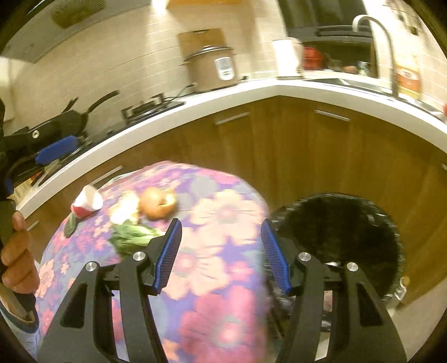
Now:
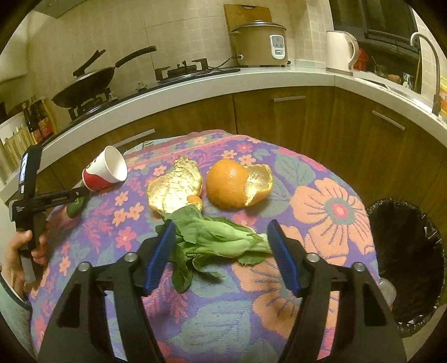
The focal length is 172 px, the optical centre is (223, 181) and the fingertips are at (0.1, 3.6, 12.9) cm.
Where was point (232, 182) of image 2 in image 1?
[153, 202]
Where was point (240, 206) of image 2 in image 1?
[158, 217]
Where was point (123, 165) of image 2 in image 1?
[99, 197]
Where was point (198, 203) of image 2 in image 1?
[137, 217]
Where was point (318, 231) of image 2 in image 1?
[204, 230]
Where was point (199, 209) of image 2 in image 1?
[135, 221]
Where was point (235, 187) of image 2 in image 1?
[154, 204]
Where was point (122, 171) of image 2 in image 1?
[98, 202]
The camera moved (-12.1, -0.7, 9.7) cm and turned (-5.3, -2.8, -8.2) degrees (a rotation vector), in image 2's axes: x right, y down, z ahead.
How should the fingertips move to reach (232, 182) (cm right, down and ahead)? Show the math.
In image 1: (153, 202)
Lens distortion: too large to triangulate
Depth ≈ 18.5 cm
Right of the camera = (x − centre x) × depth ÷ focal length = (232 − 223) × 18.5 ÷ 172 = 1.0 cm
Down from the camera = (y − centre y) × depth ÷ focal length = (182 − 181) × 18.5 ÷ 172 = 0.1 cm
Offset = (right, down, depth) − fingertips = (1.0, 0.1, 18.5) − (0.1, 3.6, 12.9) = (0.9, -3.5, 5.6) cm
Between the fingers? no
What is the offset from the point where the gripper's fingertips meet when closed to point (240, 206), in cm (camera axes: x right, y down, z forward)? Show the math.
In image 1: (158, 217)
Lens distortion: too large to triangulate
Depth ≈ 18.7 cm
Right of the camera ≈ 2.0 cm
Down from the camera ≈ 2.7 cm
Offset = (right, down, depth) − fingertips = (2.0, 2.7, 18.7) − (0.1, 3.6, 12.9) = (1.9, -0.9, 5.8) cm
Between the fingers? no
